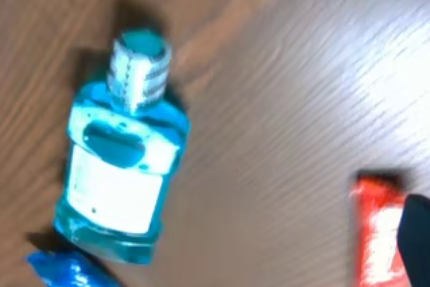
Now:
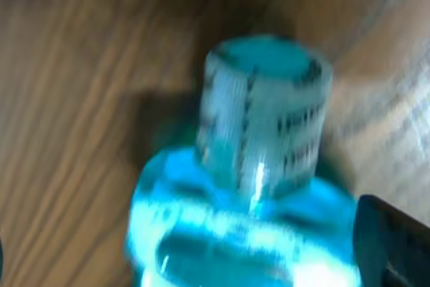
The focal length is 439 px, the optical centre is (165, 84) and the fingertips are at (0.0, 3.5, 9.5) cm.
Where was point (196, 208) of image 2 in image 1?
[103, 113]
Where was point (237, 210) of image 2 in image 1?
[123, 115]
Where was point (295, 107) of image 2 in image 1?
[150, 69]
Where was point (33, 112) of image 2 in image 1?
[14, 52]
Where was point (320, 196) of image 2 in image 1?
[163, 109]
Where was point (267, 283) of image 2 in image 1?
[134, 151]
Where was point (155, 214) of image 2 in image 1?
[83, 115]
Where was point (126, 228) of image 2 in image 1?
[67, 122]
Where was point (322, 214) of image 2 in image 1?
[163, 118]
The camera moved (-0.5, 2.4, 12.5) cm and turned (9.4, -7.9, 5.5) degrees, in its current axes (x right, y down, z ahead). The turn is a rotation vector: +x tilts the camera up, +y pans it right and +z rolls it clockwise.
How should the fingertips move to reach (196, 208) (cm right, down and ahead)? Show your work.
Same point in image 1: (103, 113)
Lens distortion: small
Without the rotation = (103, 113) rotated by (-9.4, 7.9, -5.5) degrees = (170, 189)
Disparity in x = 170 - 196 = -26 px
Pixels from centre = 170 - 165 = 5 px
Depth = (focal length * move right - pixels from centre * move ahead) / disparity = (439 * (-0.5) - 5 * 12.5) / (-26) = (-219.5 - 62.5) / (-26) = -282 / (-26) = 10.8 cm
Right of the camera = (x - centre x) * depth / focal length = (196 - 165) * 10.8 / 439 = 0.8 cm
Down from the camera = (y - centre y) * depth / focal length = (208 - 84) * 10.8 / 439 = 3.1 cm
From the fingertips = (right, down, depth) - fingertips = (0.8, 3.1, 10.8) - (0.0, 3.5, 9.5) = (0.8, -0.4, 1.3) cm
Is that point where the fingertips would close? maybe
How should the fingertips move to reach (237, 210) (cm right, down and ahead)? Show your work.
Same point in image 1: (123, 115)
Lens distortion: small
Without the rotation = (123, 115) rotated by (-9.4, 7.9, -5.5) degrees = (190, 190)
Disparity in x = 190 - 237 = -47 px
Pixels from centre = 190 - 165 = 25 px
Depth = (focal length * move right - pixels from centre * move ahead) / disparity = (439 * (-0.5) - 25 * 12.5) / (-47) = (-219.5 - 312.5) / (-47) = -532 / (-47) = 11.3 cm
Right of the camera = (x - centre x) * depth / focal length = (237 - 165) * 11.3 / 439 = 1.9 cm
Down from the camera = (y - centre y) * depth / focal length = (210 - 84) * 11.3 / 439 = 3.2 cm
From the fingertips = (right, down, depth) - fingertips = (1.9, 3.2, 11.3) - (0.0, 3.5, 9.5) = (1.9, -0.3, 1.8) cm
Is that point where the fingertips would close? no
